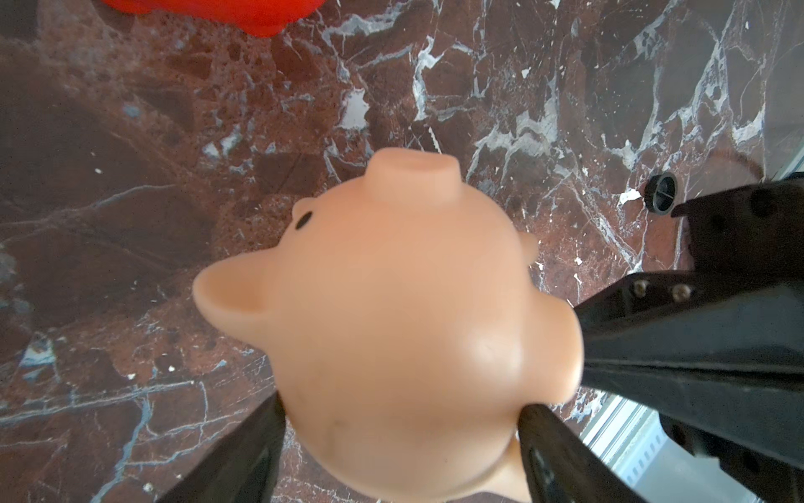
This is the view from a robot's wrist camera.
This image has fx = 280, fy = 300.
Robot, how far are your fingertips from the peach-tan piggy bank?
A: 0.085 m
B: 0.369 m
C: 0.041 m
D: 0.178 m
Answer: C
